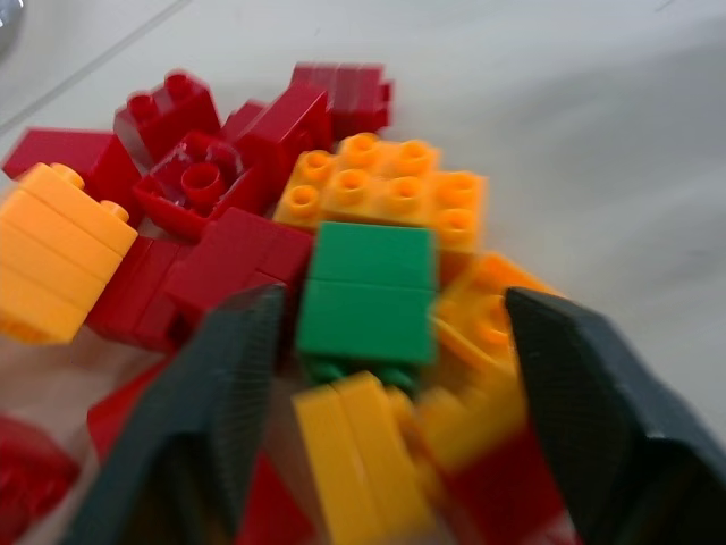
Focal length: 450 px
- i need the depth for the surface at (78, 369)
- 0.132 m
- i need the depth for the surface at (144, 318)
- 0.127 m
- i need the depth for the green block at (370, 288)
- 0.116 m
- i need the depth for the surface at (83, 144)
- 0.147 m
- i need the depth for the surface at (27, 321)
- 0.115 m
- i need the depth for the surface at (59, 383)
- 0.130 m
